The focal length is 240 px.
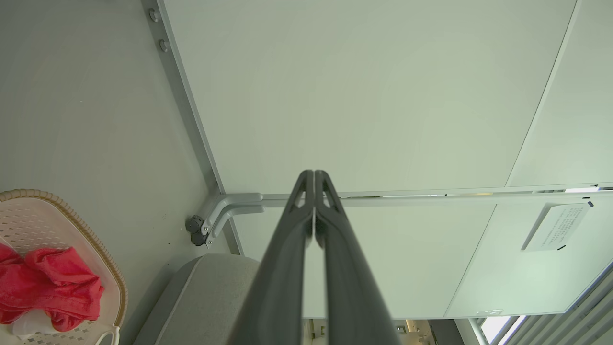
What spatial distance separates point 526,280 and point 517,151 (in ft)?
3.01

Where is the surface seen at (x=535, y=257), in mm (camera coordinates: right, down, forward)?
(1134, 463, 1113)

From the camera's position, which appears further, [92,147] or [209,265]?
[209,265]

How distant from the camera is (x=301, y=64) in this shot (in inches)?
27.63

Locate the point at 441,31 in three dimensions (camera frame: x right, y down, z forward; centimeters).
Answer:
(36.7, -36.3, 63.0)

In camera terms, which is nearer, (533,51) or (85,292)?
(85,292)

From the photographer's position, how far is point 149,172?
2.209 feet

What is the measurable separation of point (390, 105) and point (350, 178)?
1.028 feet

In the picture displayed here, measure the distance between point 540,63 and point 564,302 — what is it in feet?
5.32

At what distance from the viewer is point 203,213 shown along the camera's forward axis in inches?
37.26

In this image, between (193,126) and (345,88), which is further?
(193,126)

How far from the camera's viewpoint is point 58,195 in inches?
17.07

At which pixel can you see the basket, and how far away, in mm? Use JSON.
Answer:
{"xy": [72, 215], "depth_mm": 319}

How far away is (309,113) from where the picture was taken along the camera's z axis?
0.79 meters

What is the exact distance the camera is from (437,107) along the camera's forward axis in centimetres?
74.6

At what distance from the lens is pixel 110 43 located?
0.55 metres

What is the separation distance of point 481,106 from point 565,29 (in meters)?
0.28

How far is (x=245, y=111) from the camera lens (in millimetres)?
792
